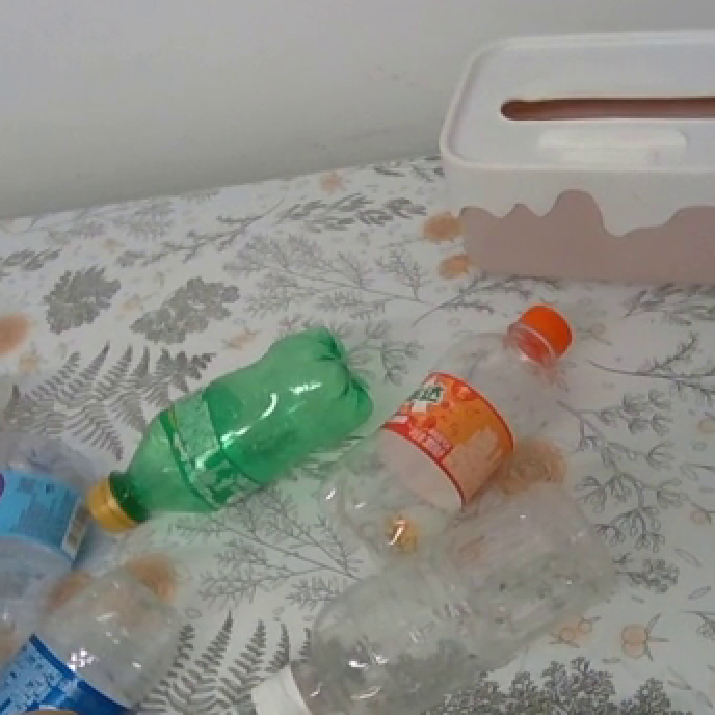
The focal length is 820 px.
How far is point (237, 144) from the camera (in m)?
0.644
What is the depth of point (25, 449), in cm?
45.6
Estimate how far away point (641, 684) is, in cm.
36.2
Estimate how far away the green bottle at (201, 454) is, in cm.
43.9
